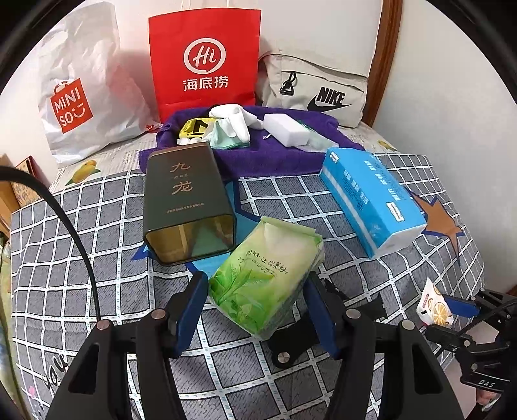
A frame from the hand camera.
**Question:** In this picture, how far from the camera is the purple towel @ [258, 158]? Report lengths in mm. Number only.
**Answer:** 256

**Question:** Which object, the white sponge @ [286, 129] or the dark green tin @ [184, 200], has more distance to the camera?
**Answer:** white sponge

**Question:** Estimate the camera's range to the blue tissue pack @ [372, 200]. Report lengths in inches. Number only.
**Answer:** 7.6

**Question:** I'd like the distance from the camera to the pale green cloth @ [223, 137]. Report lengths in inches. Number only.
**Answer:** 11.4

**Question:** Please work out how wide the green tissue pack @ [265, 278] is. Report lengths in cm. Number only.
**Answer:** 4.9

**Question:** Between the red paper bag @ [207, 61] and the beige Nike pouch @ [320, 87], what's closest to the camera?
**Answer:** red paper bag

